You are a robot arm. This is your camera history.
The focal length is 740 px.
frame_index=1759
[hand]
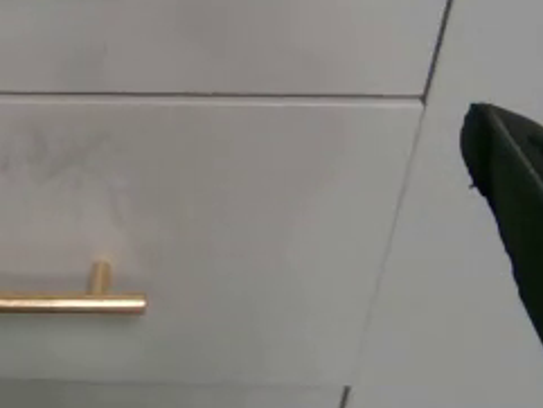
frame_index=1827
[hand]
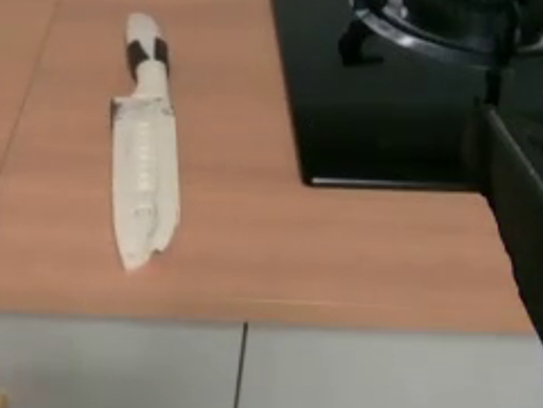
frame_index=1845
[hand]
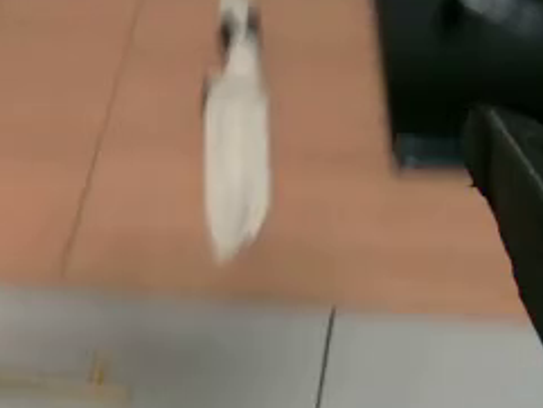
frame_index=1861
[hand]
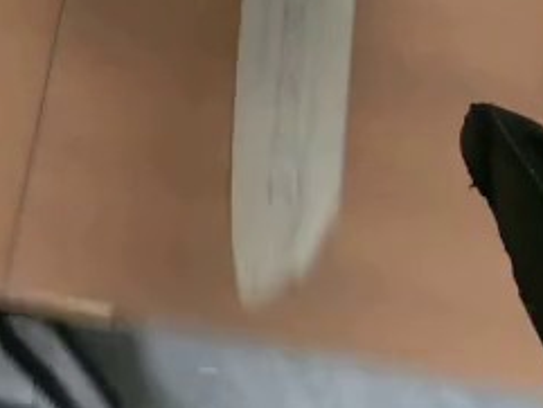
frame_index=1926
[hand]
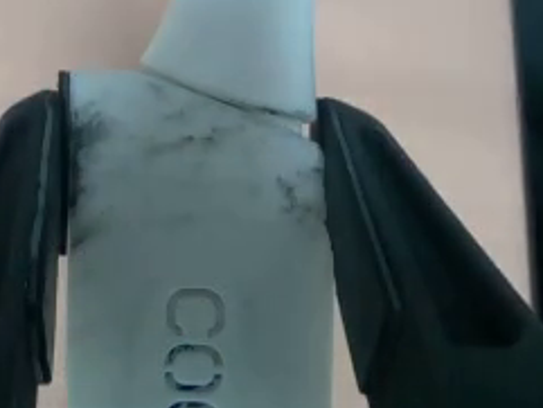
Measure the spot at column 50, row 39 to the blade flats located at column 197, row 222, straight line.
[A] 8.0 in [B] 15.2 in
[B]
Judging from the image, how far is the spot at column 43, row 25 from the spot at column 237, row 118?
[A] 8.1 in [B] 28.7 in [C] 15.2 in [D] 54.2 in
[C]
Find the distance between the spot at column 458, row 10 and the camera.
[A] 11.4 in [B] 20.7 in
[B]
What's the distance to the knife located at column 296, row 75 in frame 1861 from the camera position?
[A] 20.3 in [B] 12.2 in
[B]
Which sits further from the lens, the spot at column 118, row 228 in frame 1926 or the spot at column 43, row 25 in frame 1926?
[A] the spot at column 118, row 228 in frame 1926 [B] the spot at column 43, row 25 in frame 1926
[B]
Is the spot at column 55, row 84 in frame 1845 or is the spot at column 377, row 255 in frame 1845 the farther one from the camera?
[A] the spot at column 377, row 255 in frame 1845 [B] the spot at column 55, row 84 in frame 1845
[B]
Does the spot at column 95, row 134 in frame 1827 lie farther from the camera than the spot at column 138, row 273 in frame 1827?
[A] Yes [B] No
[A]
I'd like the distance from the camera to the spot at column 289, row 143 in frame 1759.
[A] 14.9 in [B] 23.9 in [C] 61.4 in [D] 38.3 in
[A]
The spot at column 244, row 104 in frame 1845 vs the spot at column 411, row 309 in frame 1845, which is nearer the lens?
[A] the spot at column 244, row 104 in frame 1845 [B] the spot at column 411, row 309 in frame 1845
[B]
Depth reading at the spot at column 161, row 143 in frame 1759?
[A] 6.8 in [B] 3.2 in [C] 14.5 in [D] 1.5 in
[C]
